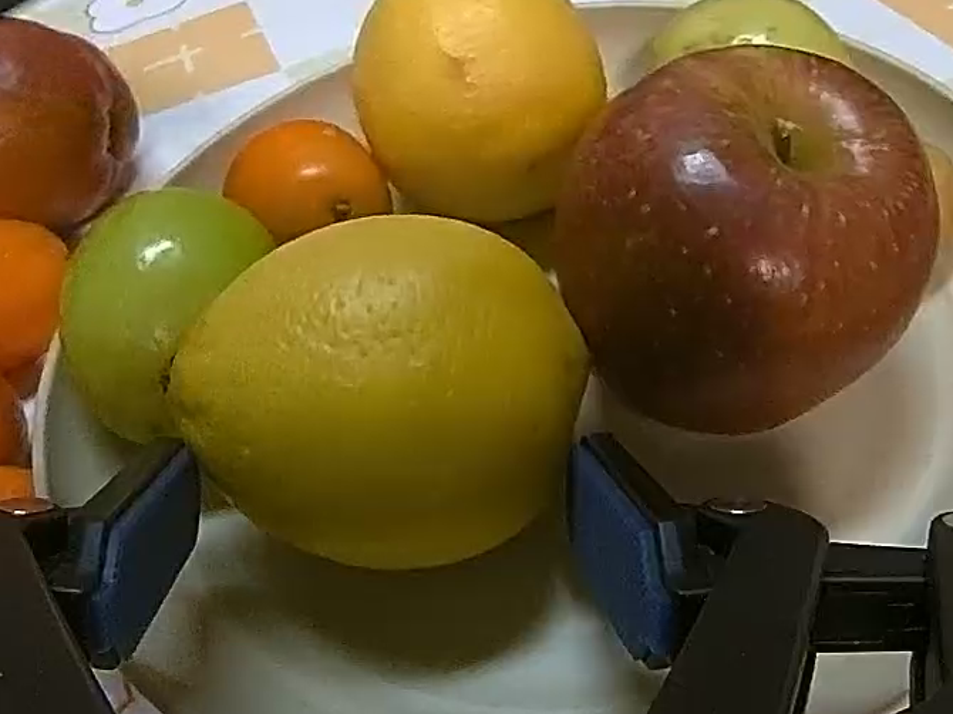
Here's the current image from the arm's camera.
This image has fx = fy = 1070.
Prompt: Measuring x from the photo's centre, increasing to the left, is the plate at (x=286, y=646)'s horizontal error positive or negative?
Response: positive

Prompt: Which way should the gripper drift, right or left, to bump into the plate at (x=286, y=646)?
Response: left

